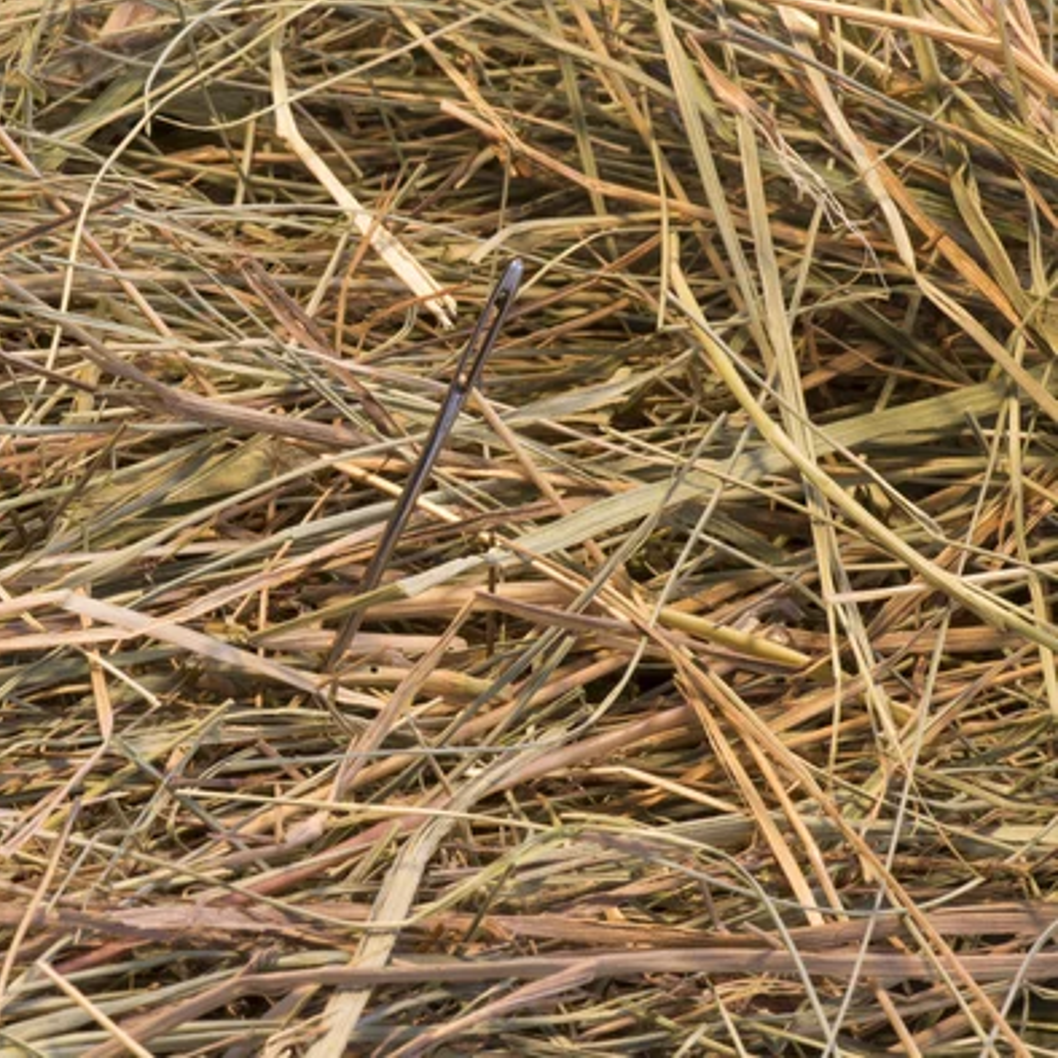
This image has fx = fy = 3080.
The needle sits 0.40 metres from the camera.
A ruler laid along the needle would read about 0.06 metres.
